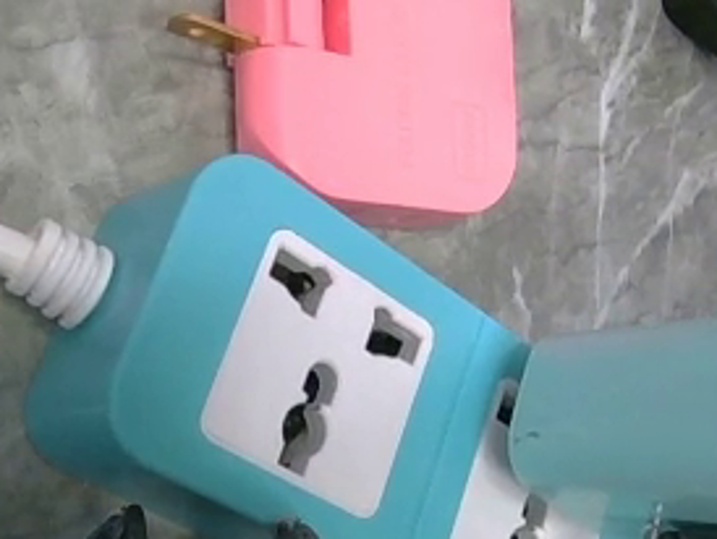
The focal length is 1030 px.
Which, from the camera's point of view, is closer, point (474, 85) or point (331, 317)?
point (331, 317)

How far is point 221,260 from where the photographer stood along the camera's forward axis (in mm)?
142

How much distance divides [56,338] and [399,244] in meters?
0.08

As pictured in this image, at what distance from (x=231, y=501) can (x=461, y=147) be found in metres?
0.09

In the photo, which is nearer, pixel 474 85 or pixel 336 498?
pixel 336 498

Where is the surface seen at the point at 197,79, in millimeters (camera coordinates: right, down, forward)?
(-28, -33, 183)

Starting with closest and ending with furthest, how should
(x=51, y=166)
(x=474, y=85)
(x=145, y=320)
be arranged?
(x=145, y=320) → (x=51, y=166) → (x=474, y=85)

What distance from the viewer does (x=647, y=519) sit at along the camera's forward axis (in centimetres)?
15.3

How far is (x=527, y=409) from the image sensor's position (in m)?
0.16

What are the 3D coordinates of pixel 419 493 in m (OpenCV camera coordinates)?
(0.009, 0.035, 0.158)

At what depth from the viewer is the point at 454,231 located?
0.705 feet

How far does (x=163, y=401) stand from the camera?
0.13 metres

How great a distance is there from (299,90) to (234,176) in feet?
0.12

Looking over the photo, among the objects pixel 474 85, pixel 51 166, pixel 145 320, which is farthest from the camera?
pixel 474 85

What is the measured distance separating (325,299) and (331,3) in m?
0.06

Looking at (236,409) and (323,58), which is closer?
(236,409)

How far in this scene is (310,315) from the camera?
15.0 centimetres

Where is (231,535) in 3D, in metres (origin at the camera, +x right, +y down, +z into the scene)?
(-0.020, 0.042, 0.157)

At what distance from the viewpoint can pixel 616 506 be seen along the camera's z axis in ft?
0.51

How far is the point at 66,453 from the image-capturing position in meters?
0.15

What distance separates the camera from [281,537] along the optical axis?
13.3 cm

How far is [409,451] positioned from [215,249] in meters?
0.04
